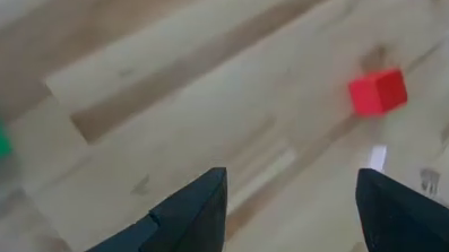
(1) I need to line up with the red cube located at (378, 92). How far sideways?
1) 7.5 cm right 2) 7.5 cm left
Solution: 1
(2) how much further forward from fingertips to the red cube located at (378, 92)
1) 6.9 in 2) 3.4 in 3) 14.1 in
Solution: 1
